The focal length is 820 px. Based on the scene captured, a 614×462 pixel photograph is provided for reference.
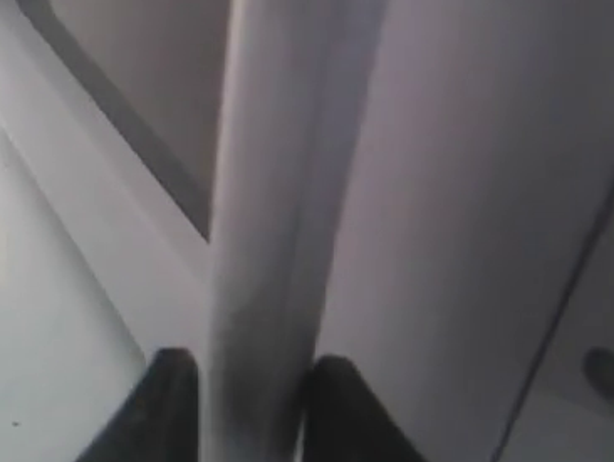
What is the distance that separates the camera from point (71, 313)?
1.011ft

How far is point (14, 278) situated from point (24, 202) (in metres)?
0.051

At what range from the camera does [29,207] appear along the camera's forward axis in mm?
355

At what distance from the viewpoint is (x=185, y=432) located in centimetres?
9.6

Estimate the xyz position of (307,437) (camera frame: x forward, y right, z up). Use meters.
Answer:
(0.106, 0.000, -0.026)

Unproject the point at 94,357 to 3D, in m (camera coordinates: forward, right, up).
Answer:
(0.292, -0.075, -0.045)

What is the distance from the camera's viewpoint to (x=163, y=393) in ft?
0.327

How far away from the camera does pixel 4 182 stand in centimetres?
36.7

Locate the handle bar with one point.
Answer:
[304,81]

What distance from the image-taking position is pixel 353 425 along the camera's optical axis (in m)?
0.096

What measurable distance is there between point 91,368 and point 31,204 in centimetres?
10.2

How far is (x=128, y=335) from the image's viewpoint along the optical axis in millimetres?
301

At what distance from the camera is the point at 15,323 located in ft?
0.984
